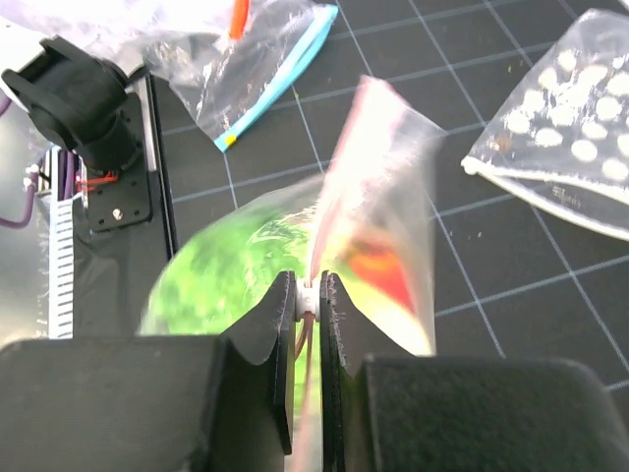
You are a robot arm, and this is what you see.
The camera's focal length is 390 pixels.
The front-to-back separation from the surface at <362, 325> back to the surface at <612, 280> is 305 mm.
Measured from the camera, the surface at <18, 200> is 452 mm away.
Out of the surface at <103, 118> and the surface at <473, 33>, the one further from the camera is the surface at <473, 33>.
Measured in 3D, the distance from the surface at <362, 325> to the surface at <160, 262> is 370 mm.
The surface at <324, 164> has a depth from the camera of 463 mm.
